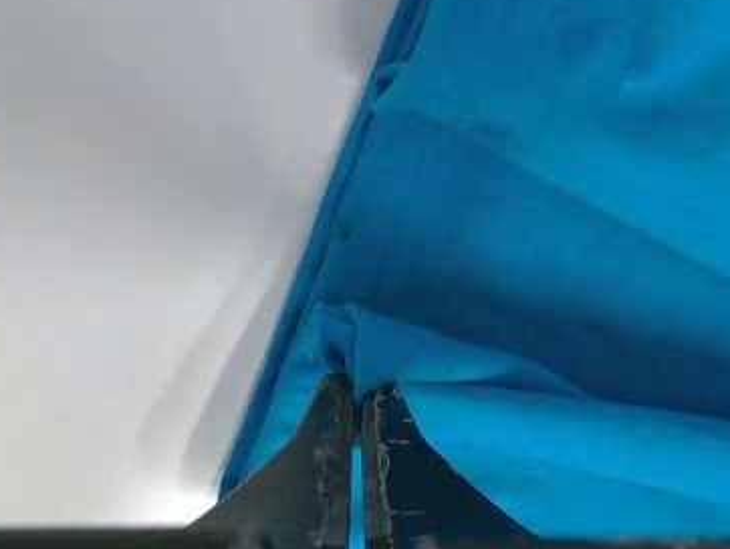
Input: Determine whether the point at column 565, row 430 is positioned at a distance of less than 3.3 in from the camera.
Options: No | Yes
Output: No
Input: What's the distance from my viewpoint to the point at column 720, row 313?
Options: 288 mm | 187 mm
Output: 187 mm
